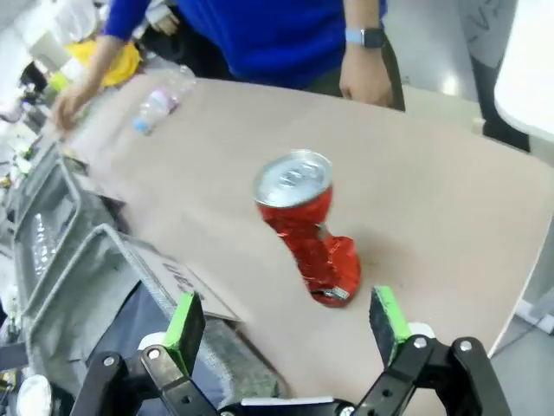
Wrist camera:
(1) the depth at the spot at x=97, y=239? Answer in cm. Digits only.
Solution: 34.2
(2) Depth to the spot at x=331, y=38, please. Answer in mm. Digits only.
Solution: 471
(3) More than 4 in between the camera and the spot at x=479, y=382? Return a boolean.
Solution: false
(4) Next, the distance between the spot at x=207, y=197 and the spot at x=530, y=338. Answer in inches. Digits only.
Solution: 41.8
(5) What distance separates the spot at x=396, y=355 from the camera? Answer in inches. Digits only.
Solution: 3.8
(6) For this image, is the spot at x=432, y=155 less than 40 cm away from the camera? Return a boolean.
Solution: true
